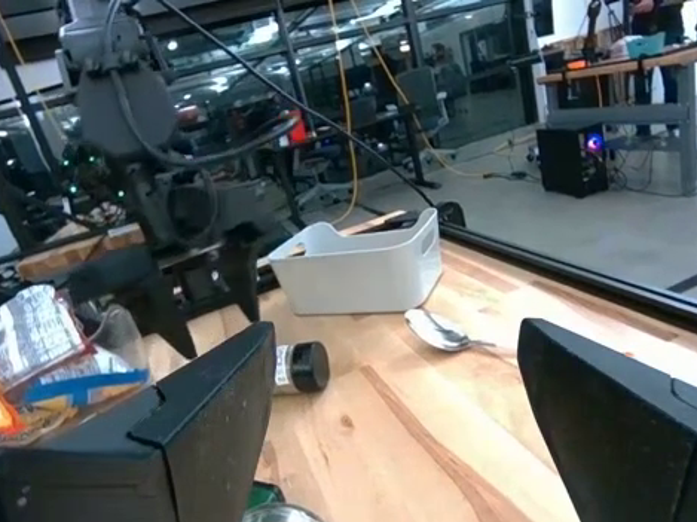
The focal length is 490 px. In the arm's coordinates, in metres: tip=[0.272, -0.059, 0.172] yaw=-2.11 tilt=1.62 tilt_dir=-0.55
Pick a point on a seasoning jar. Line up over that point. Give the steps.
Seasoning jar: at (302, 371)
Where the gripper would land: below the image
Offset right in the image ≈ -0.108 m
Offset up in the image ≈ 0.280 m
Image right, in the arm's axes = (cos(yaw), sin(yaw)) = (cos(-2.11), sin(-2.11)) = (-0.513, -0.858)
Image up, in the arm's axes = (-sin(yaw), cos(yaw)) = (0.858, -0.513)
Move = offset right × image right + offset up × image up = -0.108 × (-0.513, -0.858) + 0.280 × (0.858, -0.513) = (0.296, -0.051) m
Goal = tip + move = (0.272, -0.059) + (0.296, -0.051) = (0.568, -0.110) m
Distance to move = √(0.296² + (-0.051)²) = 0.300 m
Lined up to begin with (within 0.02 m)? 0.300 ≥ 0.02, so no
